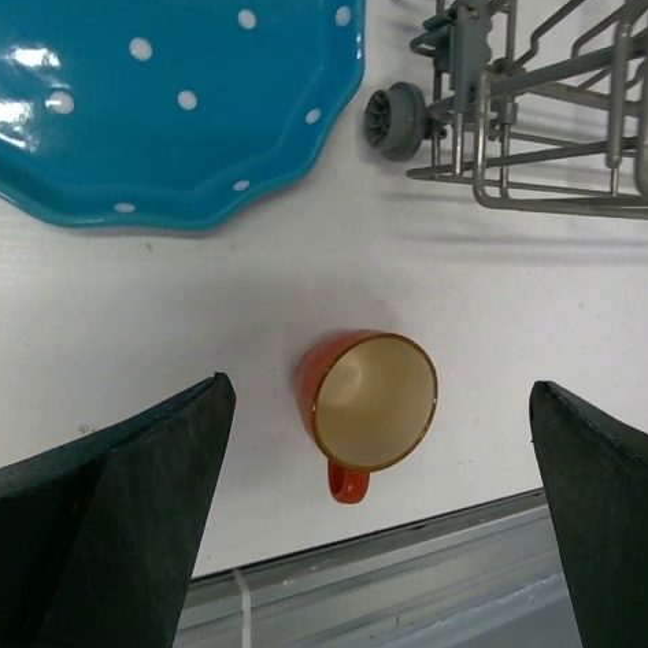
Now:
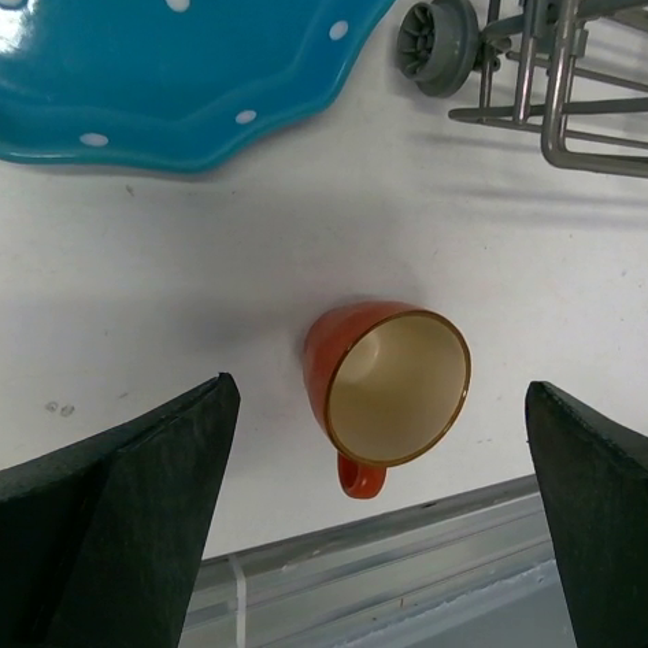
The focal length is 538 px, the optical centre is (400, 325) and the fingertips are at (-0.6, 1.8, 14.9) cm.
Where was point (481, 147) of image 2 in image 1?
[440, 201]
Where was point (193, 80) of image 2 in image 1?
[200, 158]
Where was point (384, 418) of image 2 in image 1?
[366, 431]
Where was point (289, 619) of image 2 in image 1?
[290, 635]
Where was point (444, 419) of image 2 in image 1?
[418, 428]
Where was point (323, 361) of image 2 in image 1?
[309, 380]
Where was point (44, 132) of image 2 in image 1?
[85, 203]
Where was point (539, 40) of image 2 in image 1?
[465, 114]
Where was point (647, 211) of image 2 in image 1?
[596, 249]
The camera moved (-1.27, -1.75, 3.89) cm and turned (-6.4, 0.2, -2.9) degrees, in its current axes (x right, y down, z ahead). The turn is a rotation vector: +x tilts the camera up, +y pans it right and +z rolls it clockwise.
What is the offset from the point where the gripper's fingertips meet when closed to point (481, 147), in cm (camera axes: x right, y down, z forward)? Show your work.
Same point in image 1: (440, 201)
Lens distortion: small
With the camera's turn undone = (440, 201) rotated by (6.4, -0.2, 2.9) degrees = (447, 138)
Shift in x = 447 − 481 = -34 px
Pixels from centre = 447 − 400 = 47 px
Depth = (focal length × move right − pixels from centre × move ahead) / shift = (538 × (-1.27) − 47 × 3.89) / (-34) = (-683.26 − 182.83) / (-34) = -866.09 / (-34) = 25.5 cm
Right of the camera = (x − centre x) × depth / focal length = (481 − 400) × 25.5 / 538 = 3.8 cm
Down from the camera = (y − centre y) × depth / focal length = (147 − 325) × 25.5 / 538 = -8.4 cm
Offset = (right, down, depth) − fingertips = (3.8, -8.4, 25.5) − (-0.6, 1.8, 14.9) = (4.4, -10.2, 10.6) cm
Is that point where the fingertips would close? no
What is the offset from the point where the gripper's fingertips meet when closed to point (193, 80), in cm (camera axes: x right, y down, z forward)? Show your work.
Same point in image 1: (200, 158)
Lens distortion: small
With the camera's turn undone = (200, 158) rotated by (6.4, -0.2, 2.9) degrees = (200, 79)
Shift in x = 200 − 193 = 7 px, too small to triangulate
Estimated depth ≈ 17.7 cm
Right of the camera ≈ -6.9 cm
Down from the camera ≈ -8.2 cm
Offset = (right, down, depth) − fingertips = (-6.9, -8.2, 17.7) − (-0.6, 1.8, 14.9) = (-6.3, -10.0, 2.8) cm
Is that point where the fingertips would close? no
